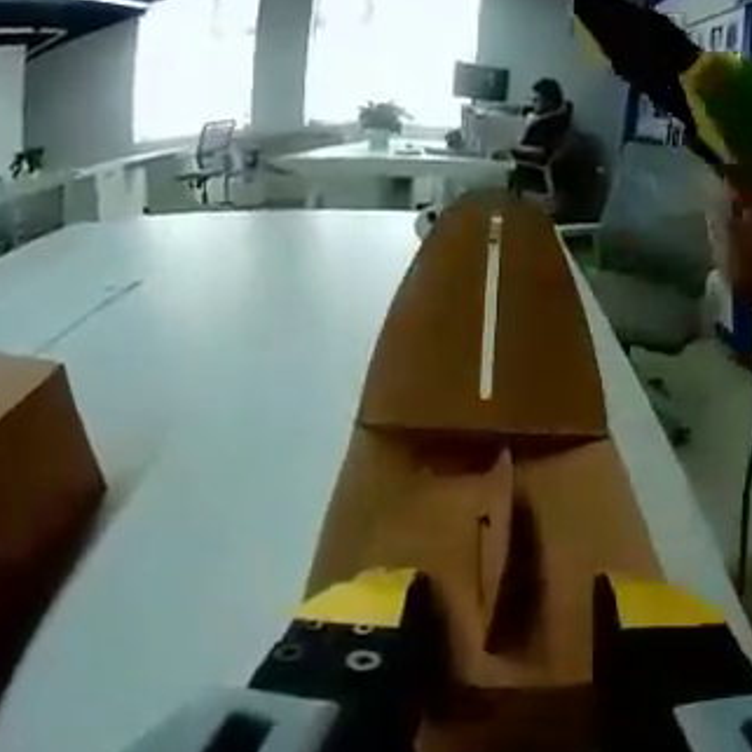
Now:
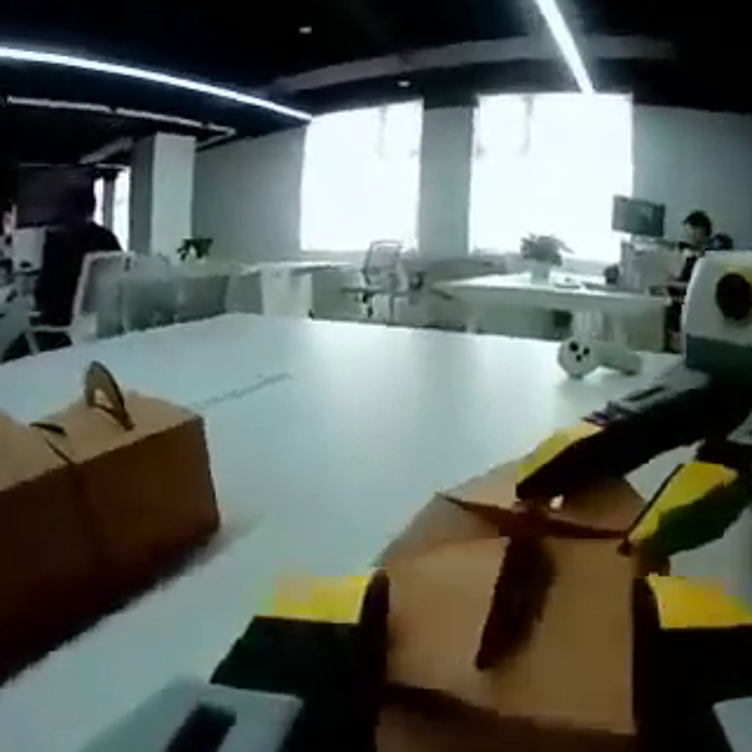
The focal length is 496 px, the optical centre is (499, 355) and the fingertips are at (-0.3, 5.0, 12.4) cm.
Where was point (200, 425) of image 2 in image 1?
[61, 376]
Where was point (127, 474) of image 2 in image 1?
out of view
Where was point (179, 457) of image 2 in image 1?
[46, 422]
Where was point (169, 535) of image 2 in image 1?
[58, 515]
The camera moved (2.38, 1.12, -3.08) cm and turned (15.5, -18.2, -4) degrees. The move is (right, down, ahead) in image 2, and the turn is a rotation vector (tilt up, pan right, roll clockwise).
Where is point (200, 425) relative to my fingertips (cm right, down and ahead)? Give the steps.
Match in image 1: (61, 376)
Lens distortion: too large to triangulate
Depth ≈ 26.8 cm
Right of the camera ≈ -18.8 cm
Down from the camera ≈ 4.4 cm
From the fingertips = (right, down, depth) − fingertips = (-18.8, 4.4, 26.8) − (-0.3, 5.0, 12.4) = (-18.5, -0.6, 14.4) cm
Between the fingers? no
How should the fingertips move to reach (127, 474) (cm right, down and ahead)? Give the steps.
Match in image 1: out of view, so can't triangulate
Depth ≈ 21.4 cm
Right of the camera ≈ -20.8 cm
Down from the camera ≈ 6.7 cm
From the fingertips = (right, down, depth) − fingertips = (-20.8, 6.7, 21.4) − (-0.3, 5.0, 12.4) = (-20.5, 1.7, 9.0) cm
Between the fingers? no
